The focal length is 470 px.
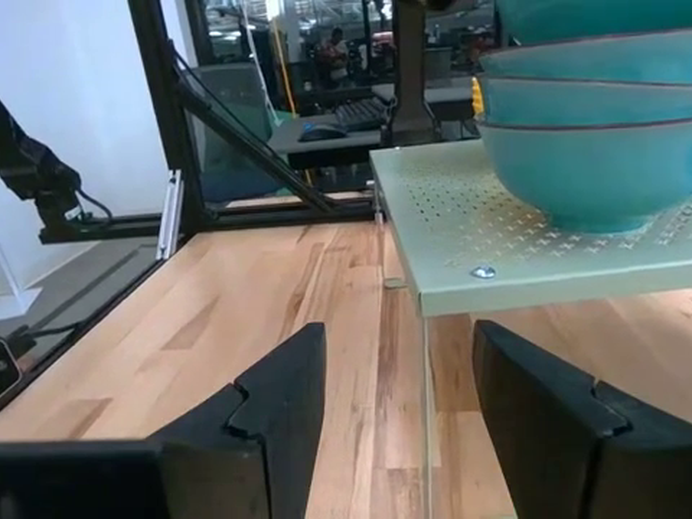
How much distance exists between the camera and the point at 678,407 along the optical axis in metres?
0.314

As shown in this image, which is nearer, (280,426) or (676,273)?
(280,426)

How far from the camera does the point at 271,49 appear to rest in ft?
10.965

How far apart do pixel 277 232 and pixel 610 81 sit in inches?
24.82

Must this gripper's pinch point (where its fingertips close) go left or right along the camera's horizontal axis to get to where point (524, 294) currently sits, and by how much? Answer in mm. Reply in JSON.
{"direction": "right", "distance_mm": 57}

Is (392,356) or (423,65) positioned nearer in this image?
(392,356)

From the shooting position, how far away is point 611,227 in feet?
0.696

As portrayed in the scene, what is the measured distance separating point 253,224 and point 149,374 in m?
0.407

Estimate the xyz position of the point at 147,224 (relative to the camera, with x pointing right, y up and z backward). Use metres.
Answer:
(-0.343, 0.061, -0.826)

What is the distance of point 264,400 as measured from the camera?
0.227ft

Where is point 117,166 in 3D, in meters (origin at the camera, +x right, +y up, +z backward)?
(-1.637, 0.668, -3.419)

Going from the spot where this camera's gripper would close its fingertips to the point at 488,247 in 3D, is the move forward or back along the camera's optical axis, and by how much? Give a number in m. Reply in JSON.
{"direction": "forward", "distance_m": 0.113}

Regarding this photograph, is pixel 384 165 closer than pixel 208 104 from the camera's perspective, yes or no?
Yes

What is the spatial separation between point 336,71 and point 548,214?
3398mm

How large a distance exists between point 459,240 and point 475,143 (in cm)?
26.7

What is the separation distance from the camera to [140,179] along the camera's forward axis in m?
3.568

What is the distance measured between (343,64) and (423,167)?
10.559ft

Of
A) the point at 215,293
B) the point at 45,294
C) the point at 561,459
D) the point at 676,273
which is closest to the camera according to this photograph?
the point at 561,459

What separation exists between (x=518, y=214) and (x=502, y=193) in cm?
4.6

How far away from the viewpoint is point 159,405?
383 mm

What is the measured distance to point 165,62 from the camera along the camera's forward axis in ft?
2.286

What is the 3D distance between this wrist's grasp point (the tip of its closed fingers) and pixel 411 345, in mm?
321

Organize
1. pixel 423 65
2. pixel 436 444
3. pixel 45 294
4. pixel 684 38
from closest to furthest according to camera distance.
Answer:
pixel 684 38 < pixel 436 444 < pixel 423 65 < pixel 45 294

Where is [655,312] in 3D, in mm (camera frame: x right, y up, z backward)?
(289, -49, -426)

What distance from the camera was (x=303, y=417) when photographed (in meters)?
0.081

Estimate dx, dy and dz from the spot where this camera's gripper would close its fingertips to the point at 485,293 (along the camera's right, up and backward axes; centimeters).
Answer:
(4.1, 0.5, -7.7)

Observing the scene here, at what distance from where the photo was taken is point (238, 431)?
0.199 ft
